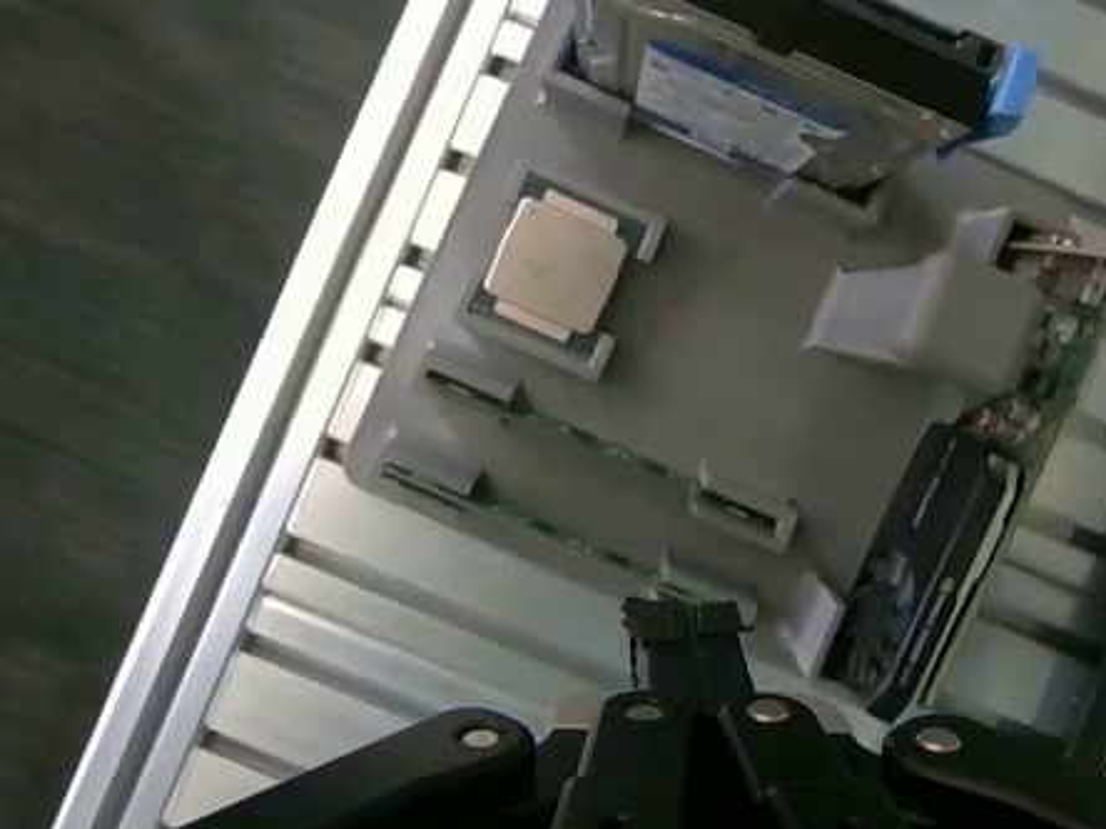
(1) After a horizontal flip of this frame, like a selfie preview, where would the upright dark card near 937,533 appear: right or left?
Solution: left
(2) Which direction, right or left from the camera's perspective, does the upright dark card near 937,533 travel if someone pushes it directly away from the ram?
Solution: right
(3) Which side of the processor chip near 566,267, right or left in the camera view, faces away from the blue-labelled hard drive?
Solution: left
(4) Is the horizontal gap from the blue-labelled hard drive to the left edge bigger than half the image width?
Solution: yes
